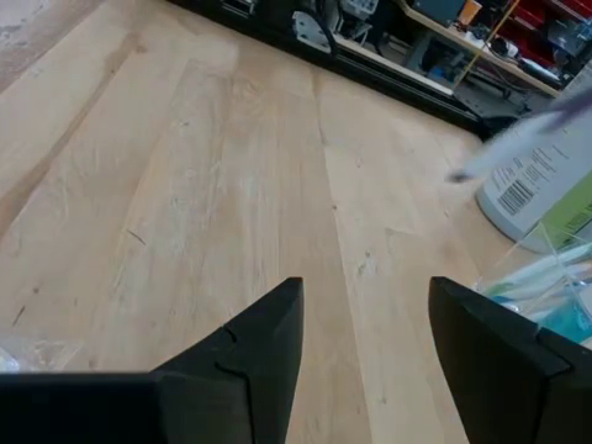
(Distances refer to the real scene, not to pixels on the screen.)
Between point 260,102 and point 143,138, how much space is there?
0.477ft

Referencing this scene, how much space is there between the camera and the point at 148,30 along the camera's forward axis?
16.39 inches

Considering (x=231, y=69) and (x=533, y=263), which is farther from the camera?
(x=231, y=69)

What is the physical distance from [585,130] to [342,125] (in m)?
0.235

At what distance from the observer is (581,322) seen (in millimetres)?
213

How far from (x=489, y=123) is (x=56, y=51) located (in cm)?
57.4

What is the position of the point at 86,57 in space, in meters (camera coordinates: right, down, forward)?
(-0.169, -0.134, 0.336)

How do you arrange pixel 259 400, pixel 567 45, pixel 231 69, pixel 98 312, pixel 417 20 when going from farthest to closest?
pixel 567 45 → pixel 417 20 → pixel 231 69 → pixel 98 312 → pixel 259 400

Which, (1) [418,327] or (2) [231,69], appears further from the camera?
(2) [231,69]

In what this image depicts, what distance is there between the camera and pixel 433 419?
0.706 feet

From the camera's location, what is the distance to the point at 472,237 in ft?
1.244

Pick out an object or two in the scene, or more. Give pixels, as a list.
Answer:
- clear cup (555, 271)

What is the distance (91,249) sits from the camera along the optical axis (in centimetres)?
21.1

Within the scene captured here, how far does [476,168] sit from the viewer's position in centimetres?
51.6

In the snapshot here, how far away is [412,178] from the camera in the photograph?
0.418 m

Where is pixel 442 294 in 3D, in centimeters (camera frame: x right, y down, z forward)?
(3.5, 1.7, 9.2)

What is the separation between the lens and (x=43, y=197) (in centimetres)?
22.2
